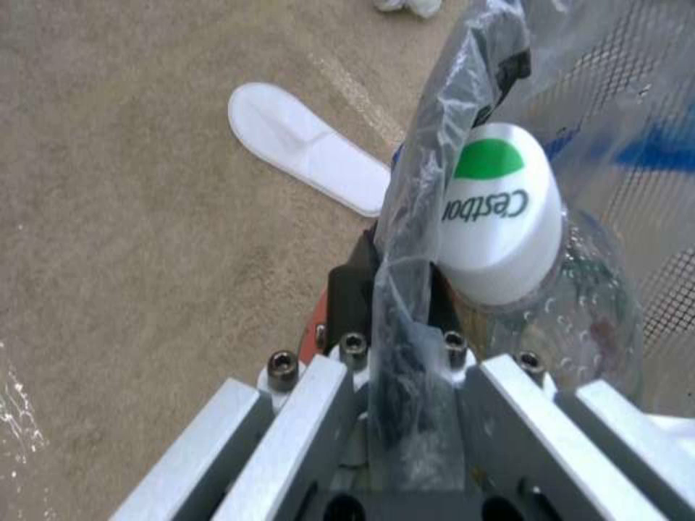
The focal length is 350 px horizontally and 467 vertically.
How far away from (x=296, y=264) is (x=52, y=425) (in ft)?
0.93

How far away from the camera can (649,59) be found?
5.62 inches

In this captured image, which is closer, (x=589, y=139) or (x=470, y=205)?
(x=470, y=205)

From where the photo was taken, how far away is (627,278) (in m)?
0.18

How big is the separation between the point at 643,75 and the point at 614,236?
0.202 ft

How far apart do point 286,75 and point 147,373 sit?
410 mm

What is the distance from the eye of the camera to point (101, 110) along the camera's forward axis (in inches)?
19.93

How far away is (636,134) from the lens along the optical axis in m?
0.16

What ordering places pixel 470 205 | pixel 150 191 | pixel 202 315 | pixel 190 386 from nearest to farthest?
pixel 470 205, pixel 190 386, pixel 202 315, pixel 150 191

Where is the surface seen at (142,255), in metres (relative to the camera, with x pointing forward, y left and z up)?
(0.433, 0.252, 0.005)

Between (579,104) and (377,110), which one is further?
(377,110)

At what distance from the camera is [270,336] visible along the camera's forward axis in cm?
42.1

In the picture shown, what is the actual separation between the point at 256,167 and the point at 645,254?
450 mm

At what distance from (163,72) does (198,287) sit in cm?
29.8

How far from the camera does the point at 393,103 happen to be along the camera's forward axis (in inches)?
24.30

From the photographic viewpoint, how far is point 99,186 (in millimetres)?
458

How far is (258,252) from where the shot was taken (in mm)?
461

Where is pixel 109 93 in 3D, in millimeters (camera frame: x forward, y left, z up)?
(520, 354, 186)

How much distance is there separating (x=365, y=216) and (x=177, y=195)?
0.846ft

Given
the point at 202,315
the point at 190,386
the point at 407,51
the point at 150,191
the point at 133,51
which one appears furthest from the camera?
the point at 407,51

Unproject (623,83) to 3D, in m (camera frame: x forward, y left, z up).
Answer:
(0.150, -0.119, 0.057)

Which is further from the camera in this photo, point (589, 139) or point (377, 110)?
point (377, 110)

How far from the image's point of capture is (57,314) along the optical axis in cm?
38.9
